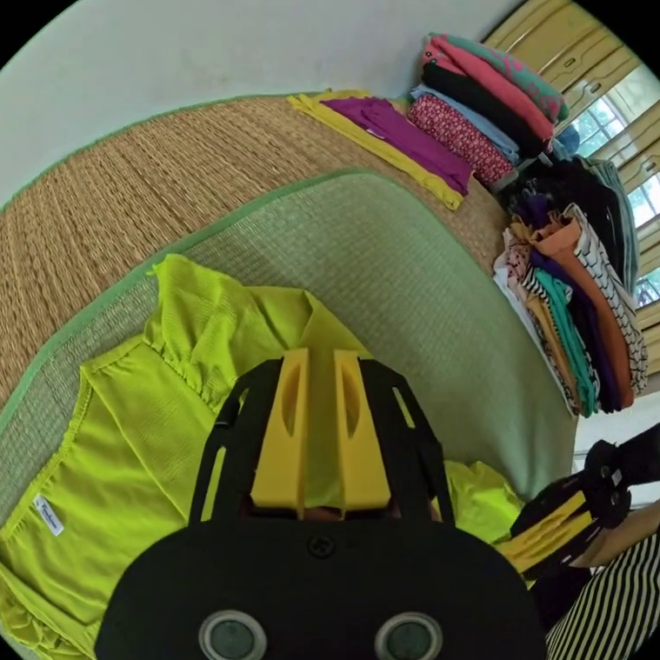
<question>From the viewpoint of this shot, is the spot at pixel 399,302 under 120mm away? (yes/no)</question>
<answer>No.</answer>
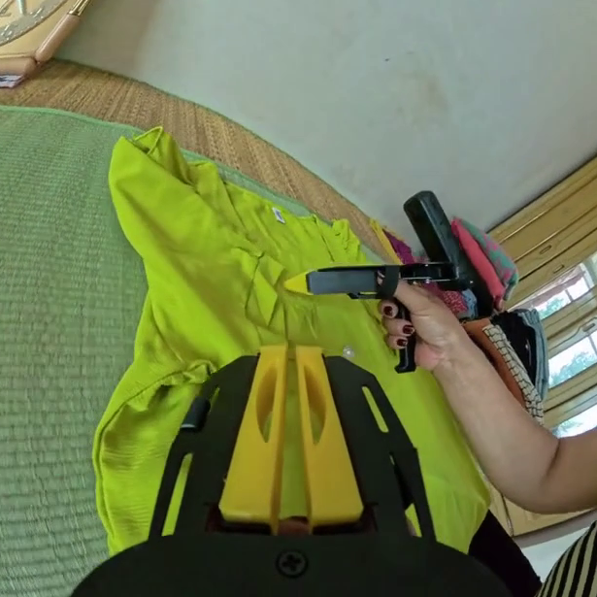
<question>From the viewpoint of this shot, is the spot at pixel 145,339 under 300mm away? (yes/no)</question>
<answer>Yes.</answer>
